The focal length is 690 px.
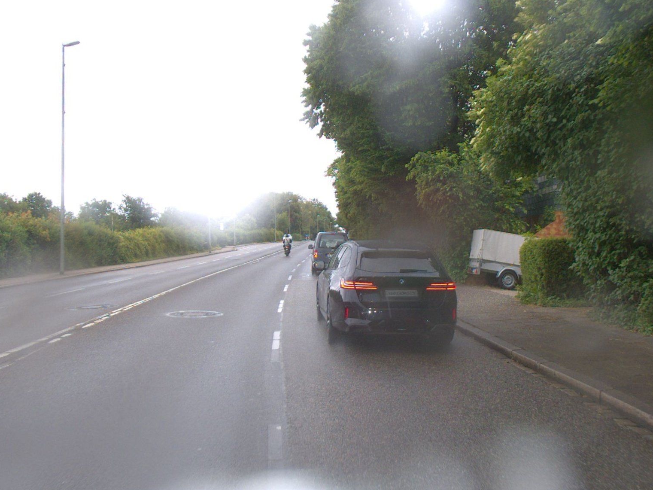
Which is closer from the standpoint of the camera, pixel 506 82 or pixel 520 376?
pixel 520 376

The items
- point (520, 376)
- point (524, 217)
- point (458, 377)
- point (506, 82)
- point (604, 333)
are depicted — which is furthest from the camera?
point (524, 217)

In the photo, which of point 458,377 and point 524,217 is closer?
point 458,377

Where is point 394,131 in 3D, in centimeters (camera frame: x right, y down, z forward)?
(285, -456, 2902)

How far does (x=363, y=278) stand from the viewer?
9.15 metres

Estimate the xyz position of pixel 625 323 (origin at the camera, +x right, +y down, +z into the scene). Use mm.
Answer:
(4669, 1169, 10825)

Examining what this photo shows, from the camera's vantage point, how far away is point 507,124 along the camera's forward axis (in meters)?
12.0

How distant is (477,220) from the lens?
22.2 meters

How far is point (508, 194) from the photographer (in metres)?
24.0

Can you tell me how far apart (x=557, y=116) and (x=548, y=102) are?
0.69m

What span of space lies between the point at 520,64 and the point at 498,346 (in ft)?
17.3

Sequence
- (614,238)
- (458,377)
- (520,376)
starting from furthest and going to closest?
1. (614,238)
2. (520,376)
3. (458,377)

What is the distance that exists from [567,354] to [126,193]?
60568 millimetres

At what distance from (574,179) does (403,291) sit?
4.23m

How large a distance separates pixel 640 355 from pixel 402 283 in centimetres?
300

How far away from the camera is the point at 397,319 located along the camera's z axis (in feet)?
29.7

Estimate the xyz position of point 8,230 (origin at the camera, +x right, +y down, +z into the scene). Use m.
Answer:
(-13.07, -0.56, 28.49)

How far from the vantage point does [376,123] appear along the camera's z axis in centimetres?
2868

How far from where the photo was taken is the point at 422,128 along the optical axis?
2753 centimetres

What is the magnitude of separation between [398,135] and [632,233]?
58.7 feet

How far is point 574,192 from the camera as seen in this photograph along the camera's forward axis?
11639 mm

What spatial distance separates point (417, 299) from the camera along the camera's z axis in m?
9.18

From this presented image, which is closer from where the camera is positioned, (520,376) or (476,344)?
(520,376)
